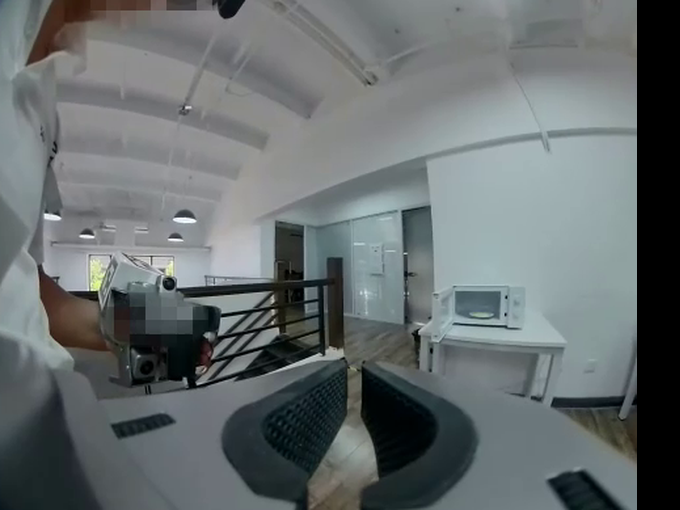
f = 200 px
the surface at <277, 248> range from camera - 5.12 m
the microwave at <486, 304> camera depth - 0.93 m
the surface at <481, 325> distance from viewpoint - 0.92 m
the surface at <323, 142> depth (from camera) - 2.73 m
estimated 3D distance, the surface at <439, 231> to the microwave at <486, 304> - 0.78 m
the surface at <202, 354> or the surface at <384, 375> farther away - The surface at <202, 354>
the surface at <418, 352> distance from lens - 2.41 m
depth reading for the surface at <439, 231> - 1.51 m
